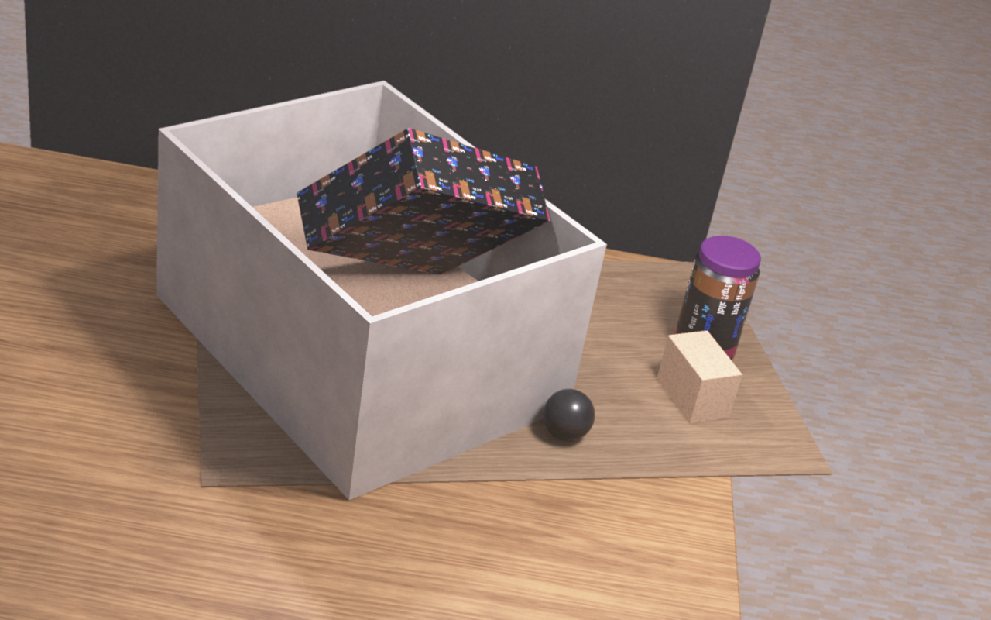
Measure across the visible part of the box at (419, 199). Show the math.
Real span ~ 24.8 cm
Edge pixels: (317, 181), (544, 223)
Span in the image = sqrt((544 - 317)**2 + (223 - 181)**2) = 231 px
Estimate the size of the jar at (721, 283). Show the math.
Real span ~ 11.4 cm
Edge pixels: (707, 330), (736, 237)
Span in the image = sqrt((736 - 707)**2 + (330 - 237)**2) = 97 px
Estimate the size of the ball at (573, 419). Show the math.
Real span ~ 5.6 cm
Edge pixels: (550, 396), (587, 433)
Span in the image = sqrt((587 - 550)**2 + (433 - 396)**2) = 52 px
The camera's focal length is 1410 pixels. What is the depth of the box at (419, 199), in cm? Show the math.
Distance = focal length * real span / span in the image = 1410 * 24.8 / 231 = 151.4 cm
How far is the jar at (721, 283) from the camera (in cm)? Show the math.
Distance = focal length * real span / span in the image = 1410 * 11.4 / 97 = 165.7 cm
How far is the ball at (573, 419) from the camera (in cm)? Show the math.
Distance = focal length * real span / span in the image = 1410 * 5.6 / 52 = 151.8 cm
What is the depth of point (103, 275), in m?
1.673
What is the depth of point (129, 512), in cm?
136.3
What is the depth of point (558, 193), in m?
2.091
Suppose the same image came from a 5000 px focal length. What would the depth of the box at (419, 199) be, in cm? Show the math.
Distance = focal length * real span / span in the image = 5000 * 24.8 / 231 = 536.8 cm
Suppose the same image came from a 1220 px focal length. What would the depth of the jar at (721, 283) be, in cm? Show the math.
Distance = focal length * real span / span in the image = 1220 * 11.4 / 97 = 143.4 cm
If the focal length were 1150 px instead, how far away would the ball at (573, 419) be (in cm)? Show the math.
Distance = focal length * real span / span in the image = 1150 * 5.6 / 52 = 123.8 cm
